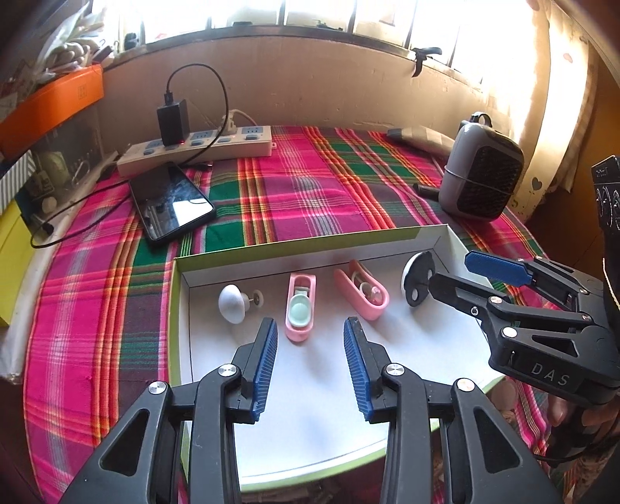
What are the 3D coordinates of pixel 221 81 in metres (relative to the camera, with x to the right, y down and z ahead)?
(-0.168, -0.346, 0.335)

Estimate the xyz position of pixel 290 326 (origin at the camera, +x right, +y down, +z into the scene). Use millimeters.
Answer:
(-12, 38, 143)

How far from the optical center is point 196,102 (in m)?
0.352

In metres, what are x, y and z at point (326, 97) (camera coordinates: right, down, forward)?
(0.035, -0.347, 0.411)

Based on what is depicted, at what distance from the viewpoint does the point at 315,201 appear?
0.259m

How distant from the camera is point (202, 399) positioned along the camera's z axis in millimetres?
61

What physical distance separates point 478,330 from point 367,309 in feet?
0.379

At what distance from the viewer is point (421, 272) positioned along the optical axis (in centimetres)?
17.4

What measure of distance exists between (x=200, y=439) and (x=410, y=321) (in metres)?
0.169

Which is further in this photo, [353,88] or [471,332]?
[353,88]

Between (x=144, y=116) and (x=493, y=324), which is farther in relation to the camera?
(x=144, y=116)

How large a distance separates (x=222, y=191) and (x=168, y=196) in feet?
0.215

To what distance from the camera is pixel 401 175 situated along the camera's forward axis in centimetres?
33.6

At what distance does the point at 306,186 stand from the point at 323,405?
0.749ft

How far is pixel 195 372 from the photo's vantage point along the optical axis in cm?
13.2

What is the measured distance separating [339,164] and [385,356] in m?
0.304

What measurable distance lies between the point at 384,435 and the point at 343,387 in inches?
1.74

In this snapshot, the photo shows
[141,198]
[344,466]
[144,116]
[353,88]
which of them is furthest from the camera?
[353,88]

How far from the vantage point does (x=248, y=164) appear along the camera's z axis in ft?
0.978

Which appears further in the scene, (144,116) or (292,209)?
(144,116)

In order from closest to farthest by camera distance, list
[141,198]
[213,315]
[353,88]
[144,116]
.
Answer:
[213,315], [141,198], [144,116], [353,88]

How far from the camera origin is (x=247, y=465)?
0.327 feet

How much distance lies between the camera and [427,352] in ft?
0.519
